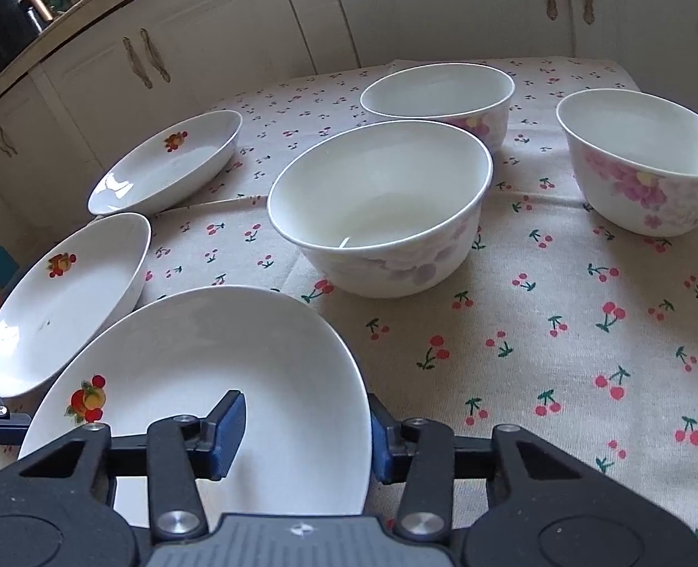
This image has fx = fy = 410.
Which sits further from the lens, point (142, 178) or point (479, 134)? Tell me briefly. -> Point (142, 178), by depth.
Could you figure out which of point (277, 298) and point (165, 166) is farther away? Tell me briefly. -> My answer is point (165, 166).
I need the actual distance from point (142, 178) to point (593, 86), not the on-screen one. Tell me briefly. -> It's about 49.0 cm.
Does point (139, 555) or point (46, 218) sit farther from the camera? Tell me briefly. -> point (46, 218)
Compute the depth of point (593, 86) in camera coordinates. Tell me briefly. -> Around 32.5 cm.
How far is point (165, 166) to point (277, 298)? Tell me briefly. -> Estimated: 34.7 cm.
Straight-line distance, point (139, 555) to point (479, 134)? Tell me briefly. -> About 25.5 cm, straight-line.
